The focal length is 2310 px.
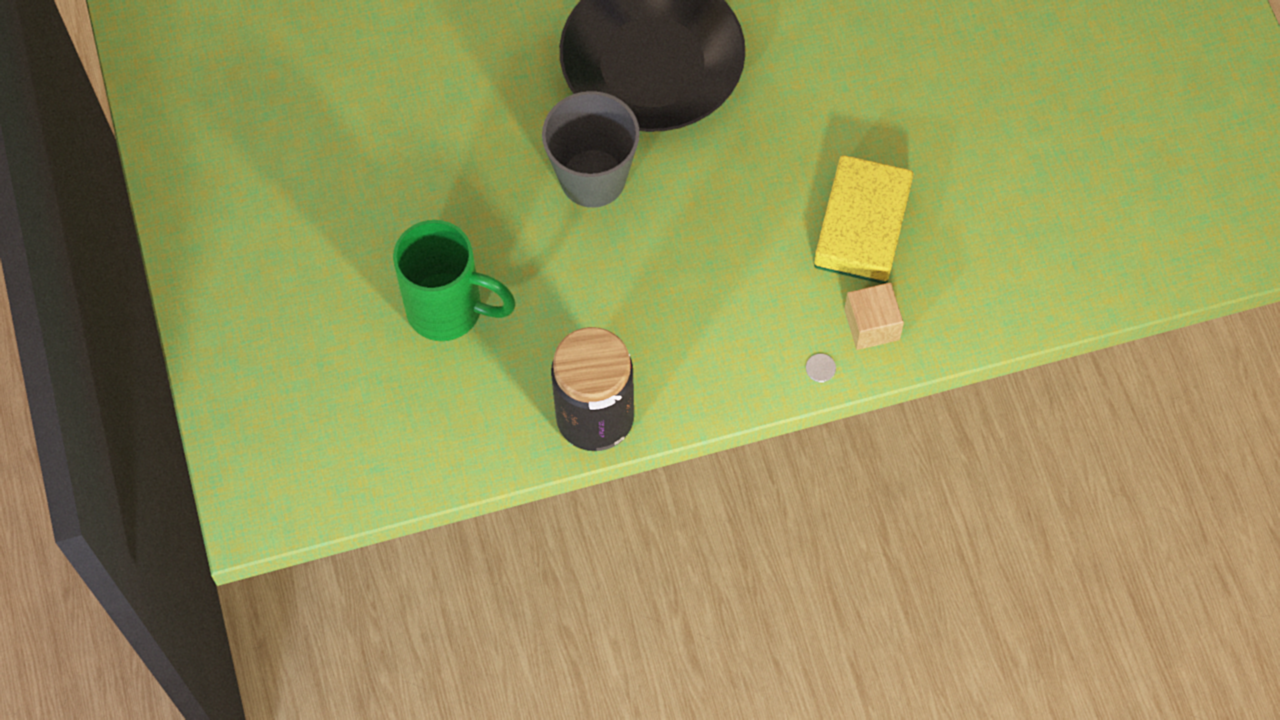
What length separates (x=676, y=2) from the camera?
209.5cm

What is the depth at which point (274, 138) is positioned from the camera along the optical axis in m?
2.055

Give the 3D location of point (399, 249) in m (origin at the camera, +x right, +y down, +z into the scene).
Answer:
(-0.198, -0.091, 1.906)

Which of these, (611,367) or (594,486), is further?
(594,486)

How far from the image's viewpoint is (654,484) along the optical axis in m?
2.645

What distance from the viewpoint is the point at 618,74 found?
6.806 feet

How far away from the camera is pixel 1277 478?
264.3 cm

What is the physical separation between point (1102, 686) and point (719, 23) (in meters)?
0.921

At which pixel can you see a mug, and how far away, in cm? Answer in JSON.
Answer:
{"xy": [438, 266], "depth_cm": 198.4}

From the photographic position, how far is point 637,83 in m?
2.071

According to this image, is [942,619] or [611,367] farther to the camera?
[942,619]

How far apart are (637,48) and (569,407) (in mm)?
397

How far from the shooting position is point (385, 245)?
201.3 centimetres

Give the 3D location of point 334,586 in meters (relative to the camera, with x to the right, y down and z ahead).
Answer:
(-0.343, 0.254, 2.599)

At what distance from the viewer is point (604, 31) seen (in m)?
2.089

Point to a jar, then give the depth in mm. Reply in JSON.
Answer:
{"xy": [593, 389], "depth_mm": 1828}

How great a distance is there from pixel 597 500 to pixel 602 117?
73.5cm

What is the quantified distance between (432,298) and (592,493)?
2.562 feet
